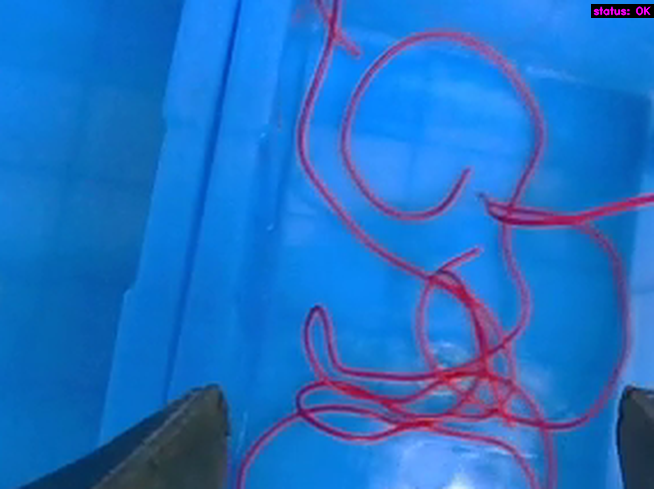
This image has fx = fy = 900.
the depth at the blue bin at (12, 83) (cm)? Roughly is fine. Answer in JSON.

{"estimate_cm": 31}

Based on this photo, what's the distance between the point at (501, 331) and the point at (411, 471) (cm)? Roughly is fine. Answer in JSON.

{"estimate_cm": 6}

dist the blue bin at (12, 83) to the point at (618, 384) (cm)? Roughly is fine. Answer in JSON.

{"estimate_cm": 22}

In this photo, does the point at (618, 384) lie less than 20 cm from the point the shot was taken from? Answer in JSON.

{"estimate": false}

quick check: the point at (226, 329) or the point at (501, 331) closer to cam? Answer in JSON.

{"estimate": "point at (226, 329)"}

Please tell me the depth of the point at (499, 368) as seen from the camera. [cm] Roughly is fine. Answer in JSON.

{"estimate_cm": 30}

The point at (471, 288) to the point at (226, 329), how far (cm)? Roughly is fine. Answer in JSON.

{"estimate_cm": 13}

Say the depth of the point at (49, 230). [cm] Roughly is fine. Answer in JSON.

{"estimate_cm": 30}

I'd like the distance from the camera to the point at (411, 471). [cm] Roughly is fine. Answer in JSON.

{"estimate_cm": 29}

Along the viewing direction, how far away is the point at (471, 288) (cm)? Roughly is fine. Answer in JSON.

{"estimate_cm": 30}

